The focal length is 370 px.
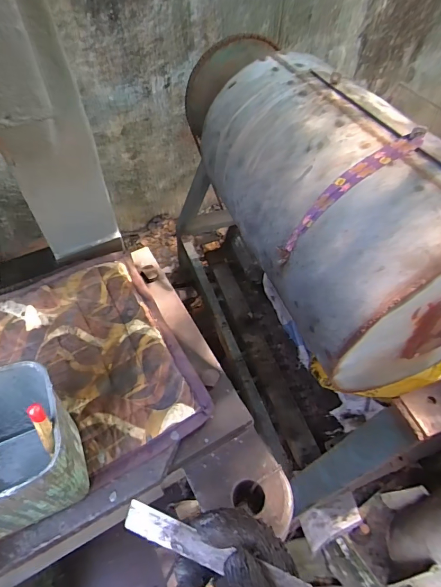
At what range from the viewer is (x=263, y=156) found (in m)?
0.826

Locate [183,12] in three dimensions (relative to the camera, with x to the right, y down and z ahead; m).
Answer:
(-0.138, -1.058, 1.378)

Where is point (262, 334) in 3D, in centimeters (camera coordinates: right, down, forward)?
(17.1, 16.7, 152.8)

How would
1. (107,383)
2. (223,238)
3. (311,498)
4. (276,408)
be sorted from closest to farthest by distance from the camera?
(107,383)
(311,498)
(276,408)
(223,238)

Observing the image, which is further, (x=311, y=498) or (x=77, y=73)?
(x=77, y=73)

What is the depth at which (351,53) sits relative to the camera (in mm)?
1890

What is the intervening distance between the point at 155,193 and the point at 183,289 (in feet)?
1.742

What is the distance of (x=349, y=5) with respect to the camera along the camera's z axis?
1678mm

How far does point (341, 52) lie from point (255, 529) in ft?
7.032

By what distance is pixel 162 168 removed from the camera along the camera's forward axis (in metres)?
1.773

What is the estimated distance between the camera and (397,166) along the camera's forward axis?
0.640 meters

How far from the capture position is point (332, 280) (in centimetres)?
66.1

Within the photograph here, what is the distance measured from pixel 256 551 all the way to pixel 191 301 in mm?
1351

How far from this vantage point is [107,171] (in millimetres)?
1644

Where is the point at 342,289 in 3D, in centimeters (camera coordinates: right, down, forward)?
(21.0, -0.7, 64.1)

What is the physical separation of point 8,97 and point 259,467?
0.522 m

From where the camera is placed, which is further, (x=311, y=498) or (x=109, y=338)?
(x=311, y=498)

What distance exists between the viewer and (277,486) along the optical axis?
51.1cm

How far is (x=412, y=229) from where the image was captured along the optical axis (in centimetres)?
58.2

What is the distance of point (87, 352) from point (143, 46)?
4.407 ft

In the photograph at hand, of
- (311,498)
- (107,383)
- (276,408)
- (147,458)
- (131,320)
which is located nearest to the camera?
(147,458)

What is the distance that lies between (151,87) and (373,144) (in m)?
1.149

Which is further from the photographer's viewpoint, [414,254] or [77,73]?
[77,73]
